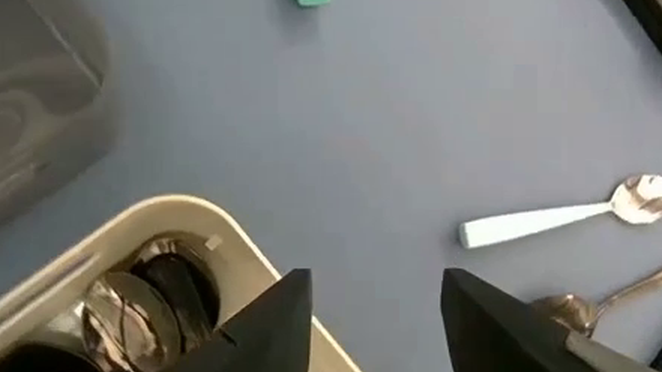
<question>Would the surface at column 524, row 59 be more than 53cm from the camera in this shot?</question>
<answer>no</answer>
<question>distance from camera to the all-silver spoon at column 631, row 288 (cm)?</question>
<answer>29.5cm</answer>
<question>Of the two, the surface at column 306, row 236 and the surface at column 509, row 86, which is closest to the camera?</question>
<answer>the surface at column 306, row 236</answer>
<question>Looking at this photo, what's the depth of the surface at column 176, row 90 (cm)?</question>
<answer>24.4cm</answer>
<question>Camera-to-pale-handled spoon at column 563, row 218 range (cm)?</question>
<answer>28.5cm</answer>
<question>what depth is the surface at column 562, row 276 at
In cm, please.</question>
<answer>28.5cm</answer>
